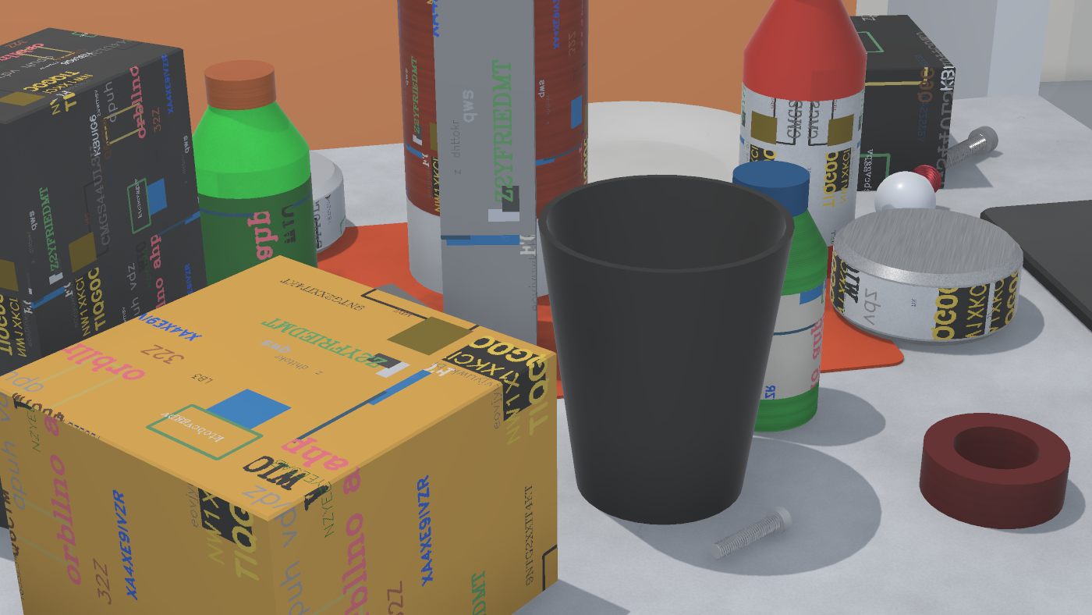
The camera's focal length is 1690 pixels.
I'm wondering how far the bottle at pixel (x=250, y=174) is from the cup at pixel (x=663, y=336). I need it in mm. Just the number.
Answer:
228
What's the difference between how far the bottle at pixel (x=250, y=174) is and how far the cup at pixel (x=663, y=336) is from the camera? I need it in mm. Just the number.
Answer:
141
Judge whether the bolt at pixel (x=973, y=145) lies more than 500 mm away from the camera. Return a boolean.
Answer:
True
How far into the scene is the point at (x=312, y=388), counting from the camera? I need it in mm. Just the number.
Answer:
529
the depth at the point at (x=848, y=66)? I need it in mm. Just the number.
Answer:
778
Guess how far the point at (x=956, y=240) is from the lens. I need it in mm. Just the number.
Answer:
769
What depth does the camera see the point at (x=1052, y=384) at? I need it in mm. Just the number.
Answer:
720
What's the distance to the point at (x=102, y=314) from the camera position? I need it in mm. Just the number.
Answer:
601
